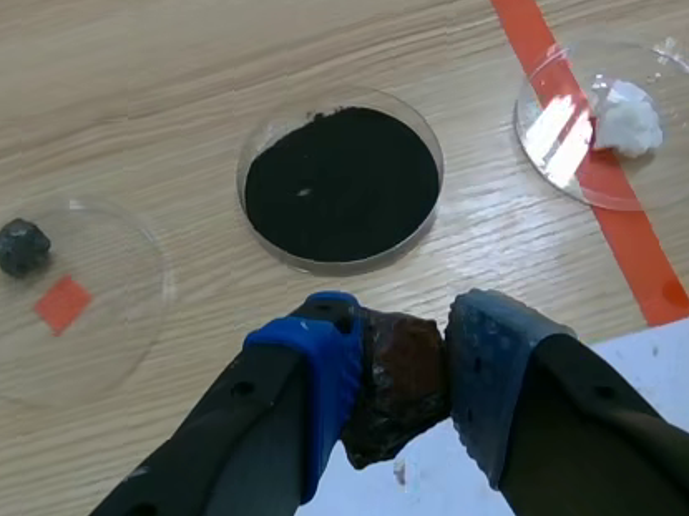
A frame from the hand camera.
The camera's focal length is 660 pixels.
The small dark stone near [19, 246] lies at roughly 270 mm from the camera.
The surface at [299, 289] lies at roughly 274 mm from the camera.
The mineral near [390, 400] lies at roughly 139 mm from the camera.
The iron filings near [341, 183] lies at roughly 292 mm from the camera.
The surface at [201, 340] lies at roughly 267 mm from the camera.
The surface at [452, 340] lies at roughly 142 mm from the camera.
